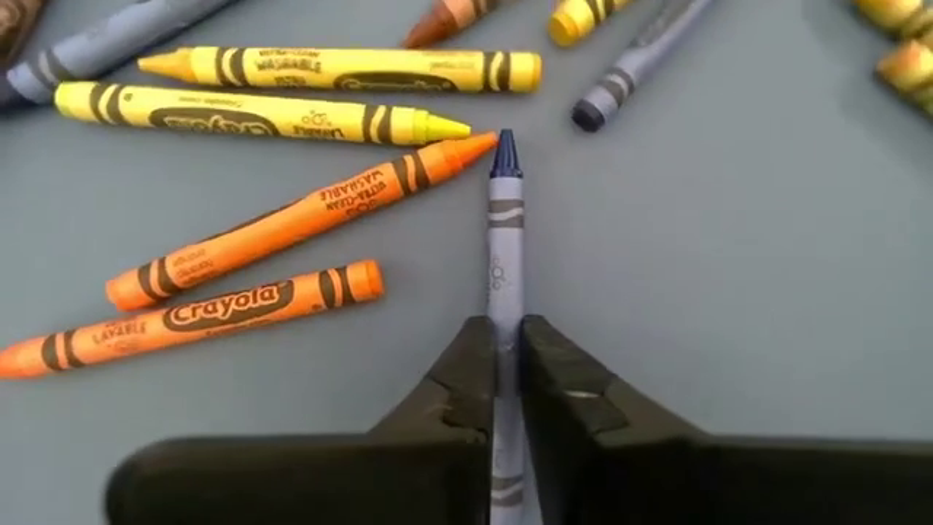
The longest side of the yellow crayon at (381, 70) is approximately 9.2 centimeters.
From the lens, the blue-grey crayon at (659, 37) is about 11.1 centimeters away.
